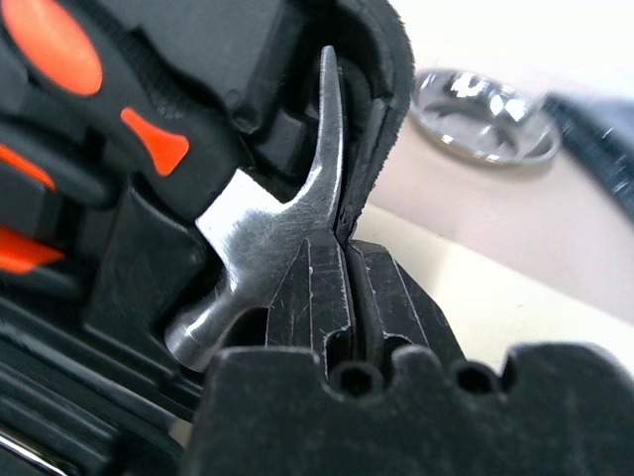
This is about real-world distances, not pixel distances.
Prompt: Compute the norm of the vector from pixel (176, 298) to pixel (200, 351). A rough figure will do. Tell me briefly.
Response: Somewhere around 2 centimetres.

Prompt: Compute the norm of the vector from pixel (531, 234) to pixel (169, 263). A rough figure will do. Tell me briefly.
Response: Somewhere around 22 centimetres.

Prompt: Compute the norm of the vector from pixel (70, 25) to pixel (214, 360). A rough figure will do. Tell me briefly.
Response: Somewhere around 10 centimetres.

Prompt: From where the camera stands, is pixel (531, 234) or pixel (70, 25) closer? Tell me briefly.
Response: Pixel (70, 25), it seems.

